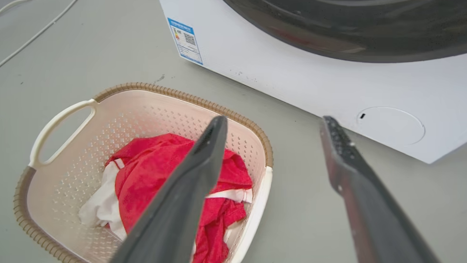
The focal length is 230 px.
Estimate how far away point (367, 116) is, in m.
0.45
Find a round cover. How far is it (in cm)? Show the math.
Pixel: (391, 126)
Endpoints: (359, 113), (421, 138)
Size in the image = √((421 − 359)² + (138 − 113)²) = 67 px
Real size ≈ 12.0 cm
Distance = focal length × real size / size in the image = 230 × 12.0 / 67 = 41.2 cm
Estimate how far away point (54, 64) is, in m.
0.62
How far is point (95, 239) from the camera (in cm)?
32.2
